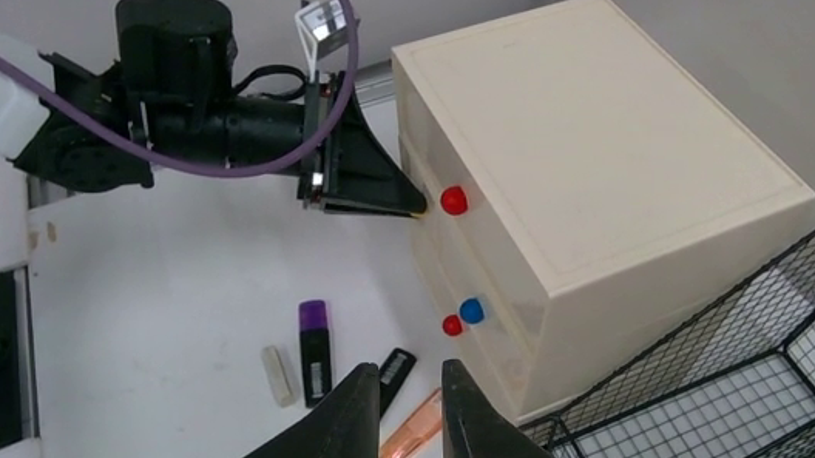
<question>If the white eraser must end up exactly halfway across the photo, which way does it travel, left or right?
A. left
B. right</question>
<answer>B</answer>
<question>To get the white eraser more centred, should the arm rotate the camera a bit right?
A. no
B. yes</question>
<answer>A</answer>
